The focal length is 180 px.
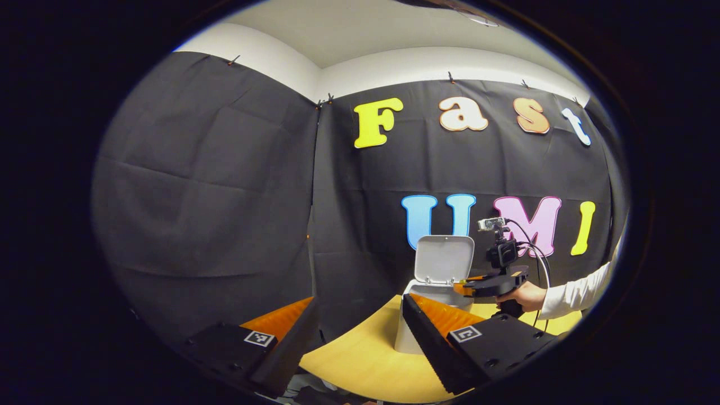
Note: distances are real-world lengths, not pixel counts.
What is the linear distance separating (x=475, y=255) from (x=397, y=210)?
43.8cm

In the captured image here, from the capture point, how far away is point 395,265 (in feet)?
2.840

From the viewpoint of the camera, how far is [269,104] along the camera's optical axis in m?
0.659

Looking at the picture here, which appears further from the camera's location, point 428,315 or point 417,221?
point 417,221

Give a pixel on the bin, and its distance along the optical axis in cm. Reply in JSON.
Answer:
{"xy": [433, 292], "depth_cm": 55.2}

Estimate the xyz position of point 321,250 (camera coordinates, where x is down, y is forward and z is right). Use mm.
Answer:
(267, 929, -207)

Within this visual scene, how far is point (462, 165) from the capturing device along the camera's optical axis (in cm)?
67.8

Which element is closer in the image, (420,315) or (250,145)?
(420,315)

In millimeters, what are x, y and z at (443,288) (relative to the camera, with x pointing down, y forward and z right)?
(331, 530, 297)

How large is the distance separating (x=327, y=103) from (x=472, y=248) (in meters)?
1.206

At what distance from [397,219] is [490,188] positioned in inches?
18.18

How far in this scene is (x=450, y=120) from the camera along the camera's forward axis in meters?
0.686

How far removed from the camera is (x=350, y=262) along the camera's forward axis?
95.3 cm

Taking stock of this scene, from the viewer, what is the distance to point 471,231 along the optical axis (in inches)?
26.23

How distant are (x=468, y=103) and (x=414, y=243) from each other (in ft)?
2.760

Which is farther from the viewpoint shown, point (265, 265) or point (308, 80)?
point (308, 80)

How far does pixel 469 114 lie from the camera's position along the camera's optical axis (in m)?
0.638

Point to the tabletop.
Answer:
(360, 360)

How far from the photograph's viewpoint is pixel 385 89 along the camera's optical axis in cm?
82.8
